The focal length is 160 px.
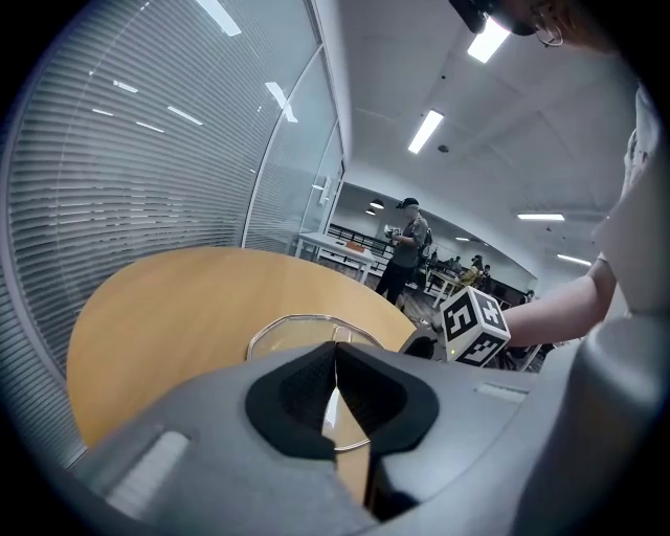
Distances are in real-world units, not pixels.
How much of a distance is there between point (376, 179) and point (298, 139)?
310.5 centimetres

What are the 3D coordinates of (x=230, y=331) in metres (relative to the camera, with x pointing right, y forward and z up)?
(-0.208, 0.271, -0.132)

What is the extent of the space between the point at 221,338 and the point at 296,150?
1480 mm

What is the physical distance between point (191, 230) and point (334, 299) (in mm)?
717

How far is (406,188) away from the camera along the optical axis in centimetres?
364.7

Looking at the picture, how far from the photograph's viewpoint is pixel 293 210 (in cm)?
164.4

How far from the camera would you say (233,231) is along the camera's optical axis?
873 mm

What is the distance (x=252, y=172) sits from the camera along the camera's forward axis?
2.692 ft

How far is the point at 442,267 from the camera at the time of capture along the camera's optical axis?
409.9 cm

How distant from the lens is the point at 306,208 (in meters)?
1.99

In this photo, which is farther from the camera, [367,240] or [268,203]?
[367,240]

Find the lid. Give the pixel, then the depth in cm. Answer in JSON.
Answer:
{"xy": [297, 330], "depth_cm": 34.6}

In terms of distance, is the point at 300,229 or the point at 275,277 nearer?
the point at 275,277

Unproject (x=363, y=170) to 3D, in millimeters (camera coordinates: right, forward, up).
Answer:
(741, 3638, 2437)

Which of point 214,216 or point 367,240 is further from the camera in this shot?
point 367,240

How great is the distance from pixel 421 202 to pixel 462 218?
133.6cm

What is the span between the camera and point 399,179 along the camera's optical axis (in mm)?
3591

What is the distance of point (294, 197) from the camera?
1.53 meters
